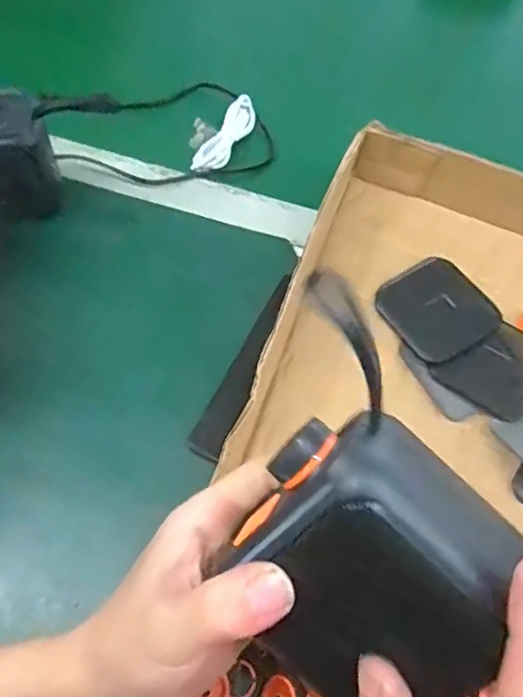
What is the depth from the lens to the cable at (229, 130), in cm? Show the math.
Opposite edges: (249, 96), (194, 171)
Real span across the view ≈ 8.3 cm
Apparent span = √((249 − 194)² + (171 − 96)²) = 93 px
Focal length ≈ 610 px
Depth = focal length × real span / apparent span = 610 × 8.3 / 93 = 54.4 cm
